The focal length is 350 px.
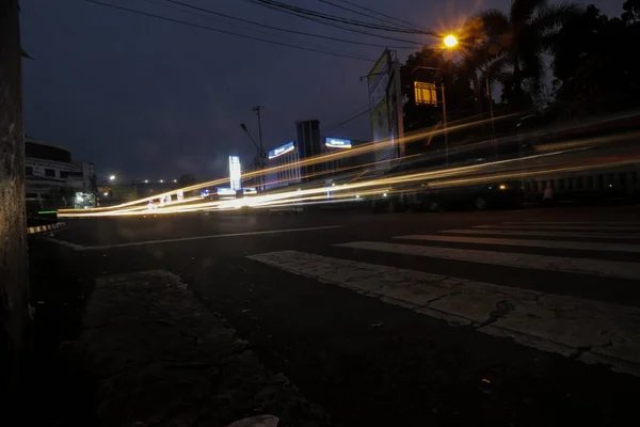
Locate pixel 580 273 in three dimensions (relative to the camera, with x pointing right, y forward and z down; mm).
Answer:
(2712, 3652, 627)

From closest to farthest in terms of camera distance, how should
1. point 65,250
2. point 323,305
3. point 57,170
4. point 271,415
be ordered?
point 271,415 < point 323,305 < point 65,250 < point 57,170

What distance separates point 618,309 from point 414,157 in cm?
2138

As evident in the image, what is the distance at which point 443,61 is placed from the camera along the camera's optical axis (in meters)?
26.9

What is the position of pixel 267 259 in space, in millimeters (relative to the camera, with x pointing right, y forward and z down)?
(-852, 5668, 749)

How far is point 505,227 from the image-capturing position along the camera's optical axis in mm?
7945

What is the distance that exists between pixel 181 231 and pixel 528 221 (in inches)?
424

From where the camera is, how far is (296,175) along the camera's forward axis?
5428cm

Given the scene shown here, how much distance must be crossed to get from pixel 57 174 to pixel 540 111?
65131 mm

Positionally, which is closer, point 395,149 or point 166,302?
point 166,302

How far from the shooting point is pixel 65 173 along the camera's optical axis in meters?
58.4

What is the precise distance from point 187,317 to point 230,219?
64.1ft

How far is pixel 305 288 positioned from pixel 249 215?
2877 cm

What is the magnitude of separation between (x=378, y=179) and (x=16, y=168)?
2310cm

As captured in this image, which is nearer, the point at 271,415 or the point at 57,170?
the point at 271,415

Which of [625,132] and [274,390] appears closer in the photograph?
[274,390]

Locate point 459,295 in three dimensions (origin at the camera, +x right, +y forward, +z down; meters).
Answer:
(1.29, 3.25, 0.76)

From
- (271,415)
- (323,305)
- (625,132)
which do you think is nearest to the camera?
(271,415)

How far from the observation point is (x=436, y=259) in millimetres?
4844

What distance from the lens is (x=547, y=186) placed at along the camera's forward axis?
1535cm

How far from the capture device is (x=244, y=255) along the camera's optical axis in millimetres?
6250

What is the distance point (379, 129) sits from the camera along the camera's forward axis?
3366 cm

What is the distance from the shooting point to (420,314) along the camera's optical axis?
289 centimetres
